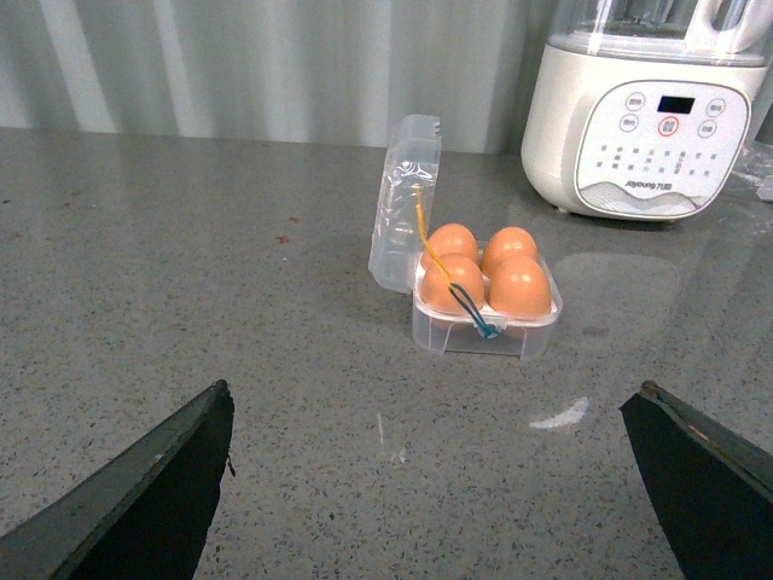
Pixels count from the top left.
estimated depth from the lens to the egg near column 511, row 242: 34.7cm
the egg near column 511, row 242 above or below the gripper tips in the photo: above
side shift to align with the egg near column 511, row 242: right 8.2cm
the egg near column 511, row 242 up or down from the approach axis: down
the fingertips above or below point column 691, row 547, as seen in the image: above
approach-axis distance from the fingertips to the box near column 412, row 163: 19.3cm
